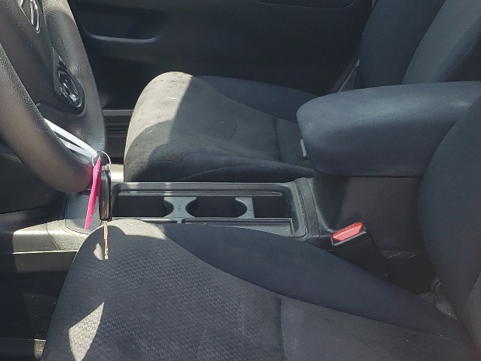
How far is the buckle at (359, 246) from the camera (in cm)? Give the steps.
Opposite edges: (350, 223), (384, 277)
Real size: about 8.1 cm
Apparent size = sqrt((384 - 350)^2 + (277 - 223)^2) = 64 px
Focal length: about 930 px
Depth = focal length * real size / apparent size = 930 * 8.1 / 64 = 117.7 cm
